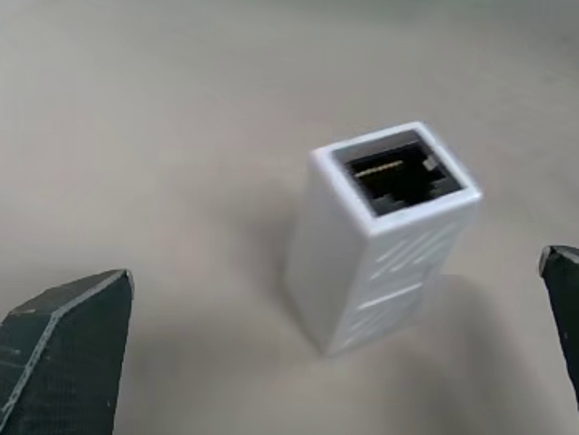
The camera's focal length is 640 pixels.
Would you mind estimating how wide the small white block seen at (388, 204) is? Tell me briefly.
About 2.4 centimeters.
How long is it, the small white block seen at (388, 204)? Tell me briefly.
4.0 centimeters or so.
